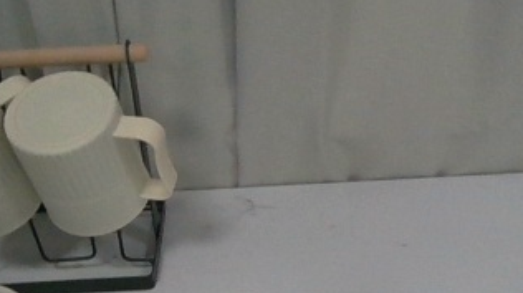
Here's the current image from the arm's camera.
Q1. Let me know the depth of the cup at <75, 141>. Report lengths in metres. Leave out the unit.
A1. 0.414

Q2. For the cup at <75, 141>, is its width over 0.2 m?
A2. no

